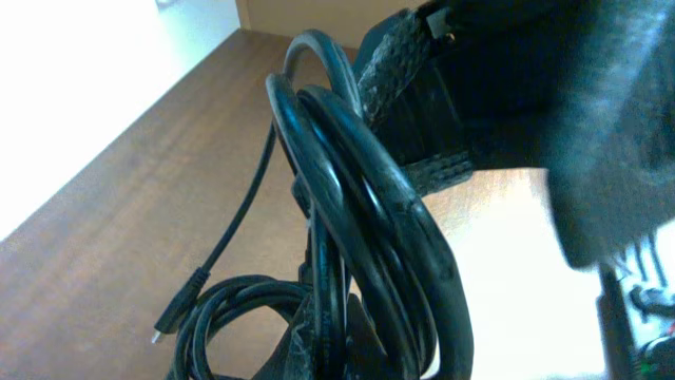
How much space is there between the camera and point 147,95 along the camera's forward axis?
0.609 meters

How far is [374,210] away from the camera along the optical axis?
0.064m

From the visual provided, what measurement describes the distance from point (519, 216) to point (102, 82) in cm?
65.0

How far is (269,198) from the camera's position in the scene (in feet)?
1.606

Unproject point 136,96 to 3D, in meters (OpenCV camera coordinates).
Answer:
(-0.348, -0.162, 0.587)

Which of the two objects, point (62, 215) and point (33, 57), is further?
point (62, 215)

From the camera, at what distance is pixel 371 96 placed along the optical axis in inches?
4.42

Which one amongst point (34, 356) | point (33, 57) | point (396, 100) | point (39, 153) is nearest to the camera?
point (396, 100)

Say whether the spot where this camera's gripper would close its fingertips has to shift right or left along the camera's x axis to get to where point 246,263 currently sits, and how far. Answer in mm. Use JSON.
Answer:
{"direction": "left", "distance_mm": 113}

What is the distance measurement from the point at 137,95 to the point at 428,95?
61.4 centimetres

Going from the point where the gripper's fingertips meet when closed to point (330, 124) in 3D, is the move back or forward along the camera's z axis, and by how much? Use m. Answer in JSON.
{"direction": "back", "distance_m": 0.026}

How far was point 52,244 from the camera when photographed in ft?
1.420

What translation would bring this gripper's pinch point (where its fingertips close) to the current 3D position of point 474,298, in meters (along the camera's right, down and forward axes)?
(0.160, 0.092, 0.305)

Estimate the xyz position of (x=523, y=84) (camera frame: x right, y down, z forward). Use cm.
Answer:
(5.9, -3.4, 10.9)

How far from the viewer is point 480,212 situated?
0.483 meters

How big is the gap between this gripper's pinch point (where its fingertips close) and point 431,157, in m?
0.068

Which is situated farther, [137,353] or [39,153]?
[39,153]

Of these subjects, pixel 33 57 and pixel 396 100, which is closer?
pixel 396 100

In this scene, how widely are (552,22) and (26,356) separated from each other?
50.6 centimetres

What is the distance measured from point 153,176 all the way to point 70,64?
0.604 feet

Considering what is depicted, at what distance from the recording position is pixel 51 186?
0.481m

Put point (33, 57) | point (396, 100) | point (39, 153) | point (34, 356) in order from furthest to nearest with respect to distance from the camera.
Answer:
point (39, 153), point (33, 57), point (34, 356), point (396, 100)

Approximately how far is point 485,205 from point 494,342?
19.5 centimetres

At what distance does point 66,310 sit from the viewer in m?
0.379

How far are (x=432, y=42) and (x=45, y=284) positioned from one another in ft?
1.626

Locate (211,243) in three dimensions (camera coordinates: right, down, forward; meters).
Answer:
(-0.163, 0.067, 0.439)

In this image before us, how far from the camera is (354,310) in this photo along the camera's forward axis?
8.0 cm
